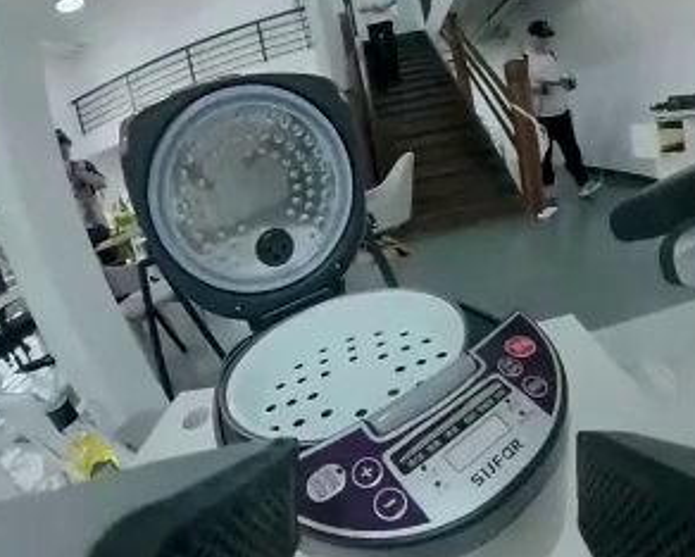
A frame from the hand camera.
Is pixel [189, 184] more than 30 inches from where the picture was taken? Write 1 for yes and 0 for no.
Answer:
0
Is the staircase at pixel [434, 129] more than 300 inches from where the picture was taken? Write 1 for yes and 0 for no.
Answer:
0
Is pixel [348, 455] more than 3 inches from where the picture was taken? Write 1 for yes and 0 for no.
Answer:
1
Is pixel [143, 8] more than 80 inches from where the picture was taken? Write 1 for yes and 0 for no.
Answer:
1
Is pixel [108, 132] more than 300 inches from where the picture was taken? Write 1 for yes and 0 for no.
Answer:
0
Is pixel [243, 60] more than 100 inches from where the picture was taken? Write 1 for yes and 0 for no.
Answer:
1
